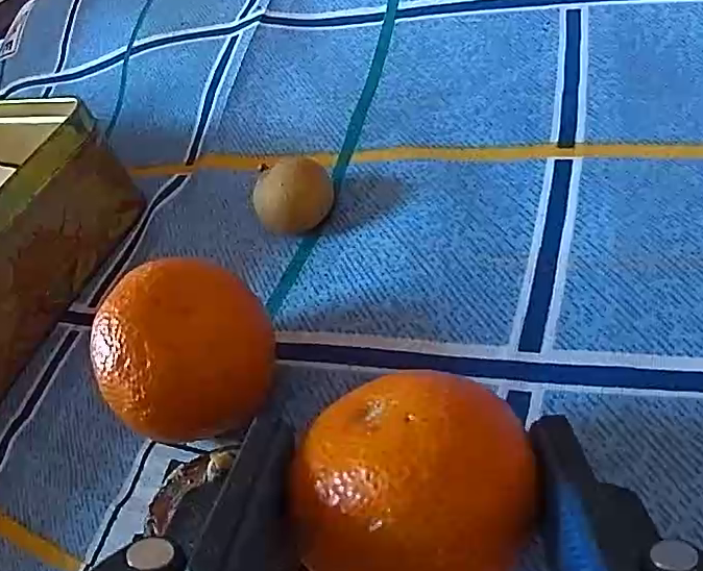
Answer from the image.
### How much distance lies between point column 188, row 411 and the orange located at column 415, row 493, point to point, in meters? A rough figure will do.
0.07

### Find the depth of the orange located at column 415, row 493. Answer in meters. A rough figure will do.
0.09

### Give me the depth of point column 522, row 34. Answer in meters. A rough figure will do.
0.22

